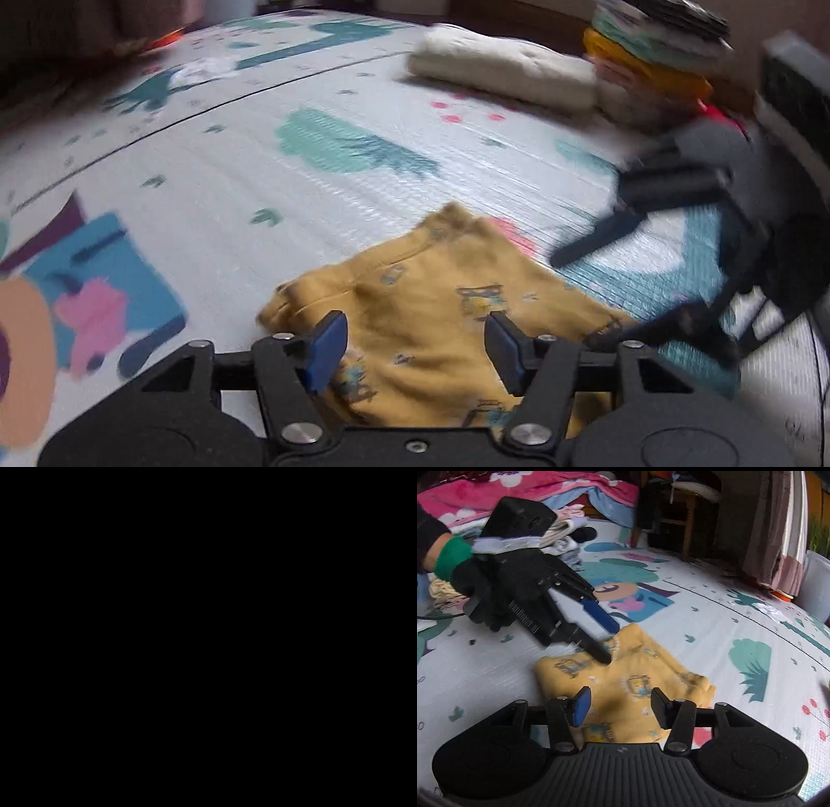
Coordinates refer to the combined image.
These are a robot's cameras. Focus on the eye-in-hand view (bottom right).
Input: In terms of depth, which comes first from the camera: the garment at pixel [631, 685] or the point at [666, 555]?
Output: the garment at pixel [631, 685]
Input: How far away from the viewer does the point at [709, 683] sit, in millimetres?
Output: approx. 201 millimetres
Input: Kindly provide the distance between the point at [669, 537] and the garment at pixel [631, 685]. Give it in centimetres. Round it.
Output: approx. 130 centimetres
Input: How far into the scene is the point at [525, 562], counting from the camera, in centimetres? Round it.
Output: approx. 16 centimetres
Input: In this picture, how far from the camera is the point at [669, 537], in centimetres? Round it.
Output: approx. 117 centimetres
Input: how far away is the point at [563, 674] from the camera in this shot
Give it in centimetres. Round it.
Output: approx. 20 centimetres
